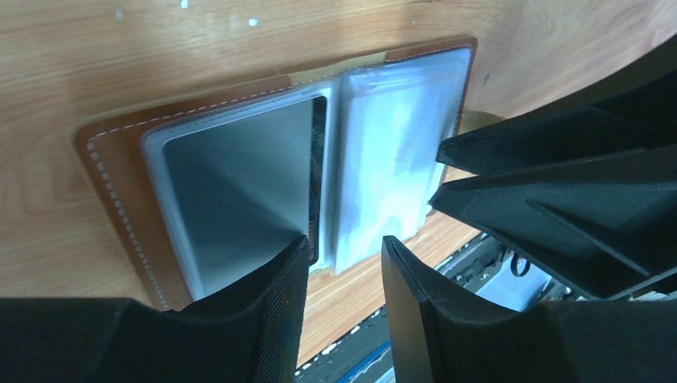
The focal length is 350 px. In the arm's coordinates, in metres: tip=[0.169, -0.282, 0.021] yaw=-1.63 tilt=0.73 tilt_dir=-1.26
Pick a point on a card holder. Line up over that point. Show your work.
Card holder: at (240, 167)
Where the gripper would land: (338, 233)
Offset right in the image ≈ -0.036 m
Offset up in the image ≈ 0.045 m
Image right, in the arm's axes = (cos(yaw), sin(yaw)) = (cos(-1.63), sin(-1.63)) = (-0.059, -0.998)
Image up, in the arm's axes = (-sin(yaw), cos(yaw)) = (0.998, -0.059)
Move = offset right × image right + offset up × image up = -0.036 × (-0.059, -0.998) + 0.045 × (0.998, -0.059) = (0.047, 0.033) m
New position = tip + move = (0.169, -0.282) + (0.047, 0.033) = (0.216, -0.249) m
Length of the move = √(0.047² + 0.033²) = 0.057 m
Already lined up (within 0.02 m)? 0.057 ≥ 0.02, so no
